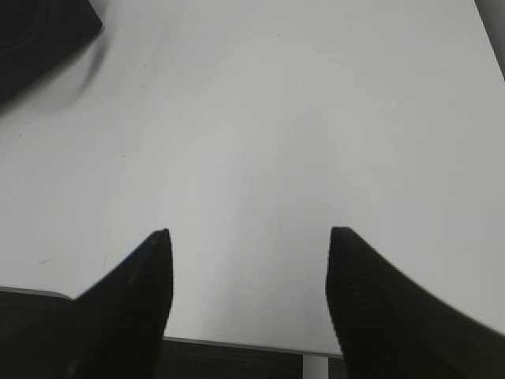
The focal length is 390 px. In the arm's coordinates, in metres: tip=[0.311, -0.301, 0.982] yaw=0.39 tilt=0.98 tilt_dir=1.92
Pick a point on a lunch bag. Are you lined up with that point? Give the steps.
Lunch bag: pixel (39, 32)
Where the gripper would land if it went straight down: (229, 351)
Error right in the picture ≈ -0.186 m
Error up in the picture ≈ 0.271 m
Picture right, in the arm's axes = (cos(yaw), sin(yaw)) = (cos(0.39), sin(0.39)) = (0.925, 0.380)
Picture up, in the arm's axes = (-sin(yaw), cos(yaw)) = (-0.380, 0.925)
Move = error right × picture right + error up × picture up = -0.186 × (0.925, 0.380) + 0.271 × (-0.380, 0.925) = (-0.275, 0.180) m
New position = tip + move = (0.311, -0.301) + (-0.275, 0.180) = (0.036, -0.121) m
Length of the move = √((-0.275)² + 0.180²) = 0.329 m
Lined up (within 0.02 m)? 0.329 ≥ 0.02, so no
